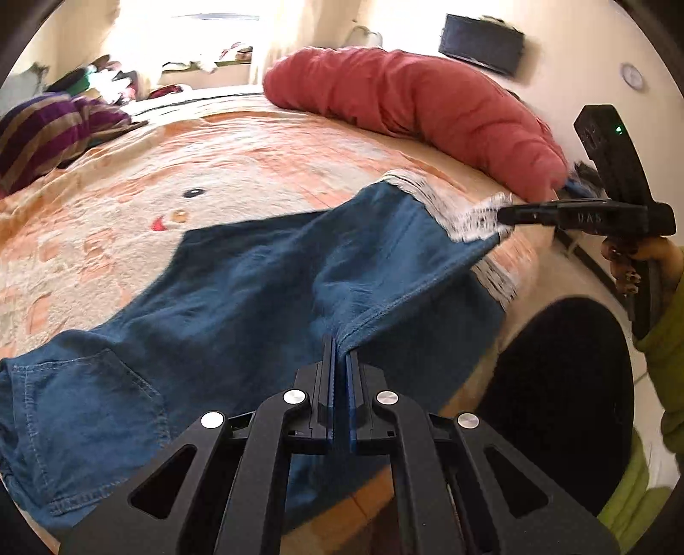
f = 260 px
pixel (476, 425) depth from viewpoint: 61mm
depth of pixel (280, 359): 158mm
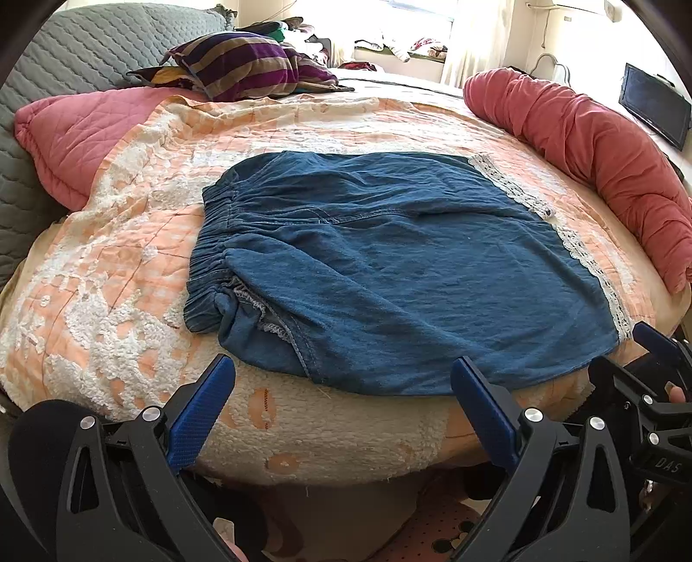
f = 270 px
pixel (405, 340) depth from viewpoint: 167mm
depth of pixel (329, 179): 293mm
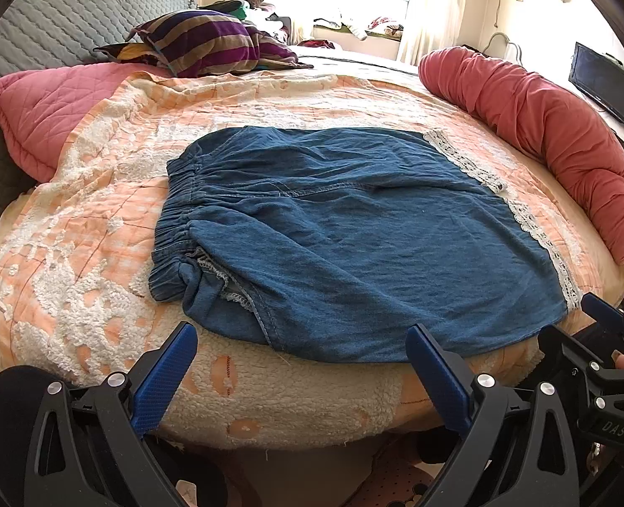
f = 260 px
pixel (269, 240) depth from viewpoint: 186mm
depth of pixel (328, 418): 155mm
